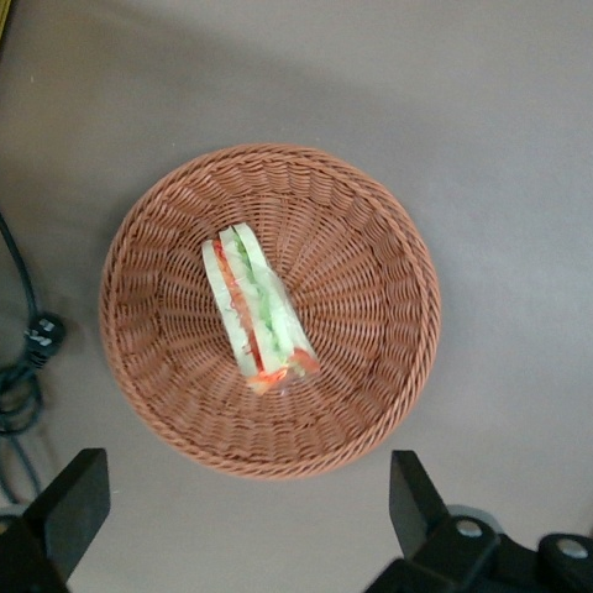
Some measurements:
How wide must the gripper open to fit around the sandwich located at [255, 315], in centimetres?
5.5 centimetres
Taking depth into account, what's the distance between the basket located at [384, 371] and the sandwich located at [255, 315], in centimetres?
14.6 centimetres
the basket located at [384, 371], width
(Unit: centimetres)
29.2 centimetres
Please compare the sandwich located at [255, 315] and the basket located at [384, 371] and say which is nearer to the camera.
the sandwich
